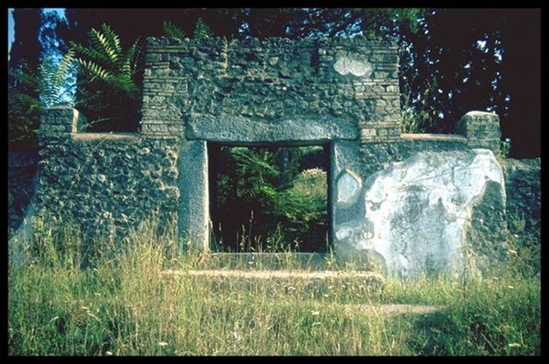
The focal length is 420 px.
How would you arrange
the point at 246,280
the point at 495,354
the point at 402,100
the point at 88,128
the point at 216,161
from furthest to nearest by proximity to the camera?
the point at 402,100 → the point at 88,128 → the point at 216,161 → the point at 246,280 → the point at 495,354

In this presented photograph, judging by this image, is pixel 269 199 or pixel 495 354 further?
pixel 269 199

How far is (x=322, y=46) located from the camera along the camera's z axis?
5.20 metres

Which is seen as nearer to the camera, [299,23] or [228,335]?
[228,335]

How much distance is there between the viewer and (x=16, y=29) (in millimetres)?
9477

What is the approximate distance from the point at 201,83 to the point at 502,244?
4.02m

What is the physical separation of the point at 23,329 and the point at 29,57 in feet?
26.5

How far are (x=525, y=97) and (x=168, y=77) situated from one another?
287 inches

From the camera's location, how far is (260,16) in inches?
347

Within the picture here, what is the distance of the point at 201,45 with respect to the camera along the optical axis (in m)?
5.23

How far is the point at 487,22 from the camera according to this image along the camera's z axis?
375 inches

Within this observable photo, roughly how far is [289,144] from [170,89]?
159 cm

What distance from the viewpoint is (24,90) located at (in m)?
7.98

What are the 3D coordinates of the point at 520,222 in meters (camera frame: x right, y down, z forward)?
(2.80, 0.46, 4.84)

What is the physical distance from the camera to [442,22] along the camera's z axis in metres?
9.73

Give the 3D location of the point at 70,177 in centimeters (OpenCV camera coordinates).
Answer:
(-239, -5, 497)

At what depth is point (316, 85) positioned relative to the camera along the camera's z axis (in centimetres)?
517

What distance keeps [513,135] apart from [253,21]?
5916 millimetres

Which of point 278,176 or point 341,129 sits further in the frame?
point 278,176

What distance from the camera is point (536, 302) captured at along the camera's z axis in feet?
11.4

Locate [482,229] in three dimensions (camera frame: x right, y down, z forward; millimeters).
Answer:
(2407, 556, 4922)

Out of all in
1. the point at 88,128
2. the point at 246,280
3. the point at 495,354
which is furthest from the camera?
the point at 88,128

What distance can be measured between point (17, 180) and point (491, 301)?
5.37 metres
